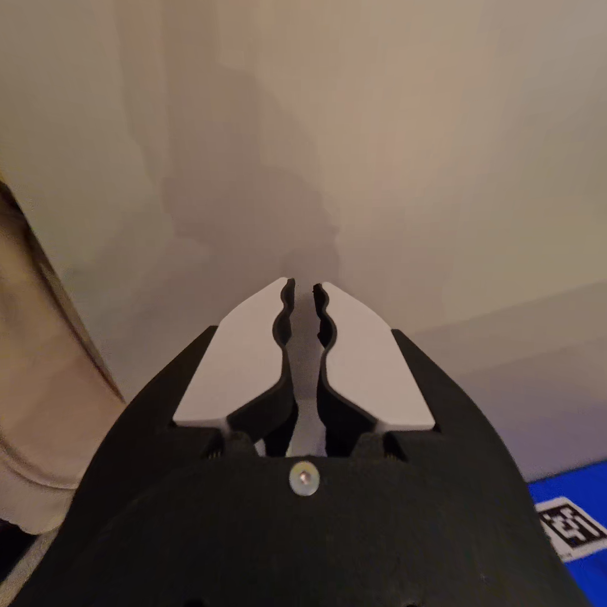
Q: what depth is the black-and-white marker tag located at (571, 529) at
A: 14.5 cm
